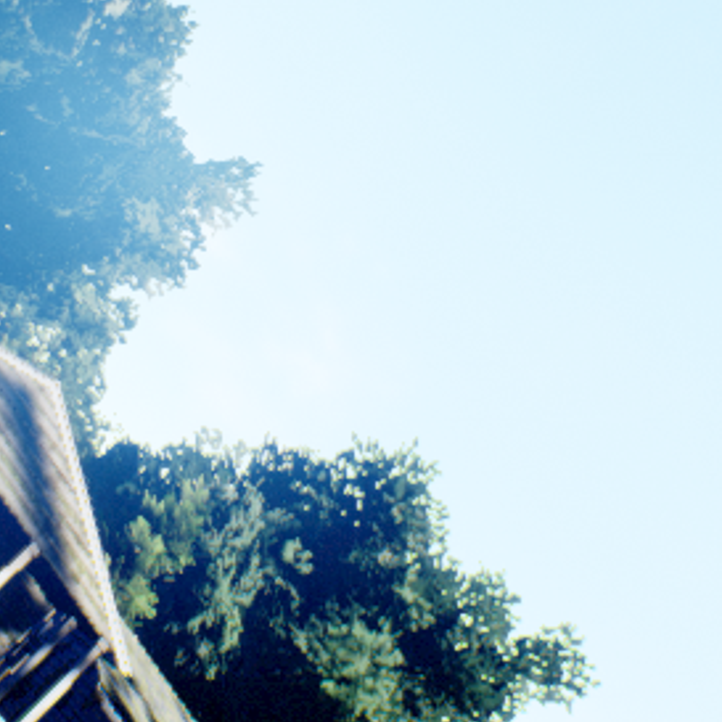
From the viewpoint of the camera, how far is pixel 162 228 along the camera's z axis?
49.1m

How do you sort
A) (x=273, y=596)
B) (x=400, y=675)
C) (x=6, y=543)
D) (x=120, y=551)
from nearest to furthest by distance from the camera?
(x=6, y=543), (x=120, y=551), (x=400, y=675), (x=273, y=596)

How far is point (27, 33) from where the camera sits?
45230 mm

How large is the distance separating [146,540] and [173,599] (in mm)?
9332

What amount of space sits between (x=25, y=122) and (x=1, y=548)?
36927mm

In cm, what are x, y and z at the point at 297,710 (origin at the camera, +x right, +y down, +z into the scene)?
(-398, 1737, 4949)

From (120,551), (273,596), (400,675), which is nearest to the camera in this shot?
(120,551)

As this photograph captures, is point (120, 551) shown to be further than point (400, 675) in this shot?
No

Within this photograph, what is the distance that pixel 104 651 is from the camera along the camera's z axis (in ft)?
65.4

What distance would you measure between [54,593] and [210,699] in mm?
33617

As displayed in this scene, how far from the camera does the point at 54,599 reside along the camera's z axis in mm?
22115

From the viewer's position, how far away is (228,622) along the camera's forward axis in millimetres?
47899

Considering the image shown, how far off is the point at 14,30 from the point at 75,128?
675cm

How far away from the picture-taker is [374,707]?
1811 inches

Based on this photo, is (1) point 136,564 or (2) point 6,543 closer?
(2) point 6,543

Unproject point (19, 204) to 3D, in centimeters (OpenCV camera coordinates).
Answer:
(-2262, -1021, 5240)

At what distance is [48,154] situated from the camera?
171 ft

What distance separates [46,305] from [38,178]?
8059 millimetres

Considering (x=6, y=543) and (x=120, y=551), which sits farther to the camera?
(x=120, y=551)

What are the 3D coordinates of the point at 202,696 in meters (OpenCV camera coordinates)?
(-8.99, 17.11, 49.22)

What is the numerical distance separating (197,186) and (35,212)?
11384 mm

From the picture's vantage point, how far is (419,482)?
193ft

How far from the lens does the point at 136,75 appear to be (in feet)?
156
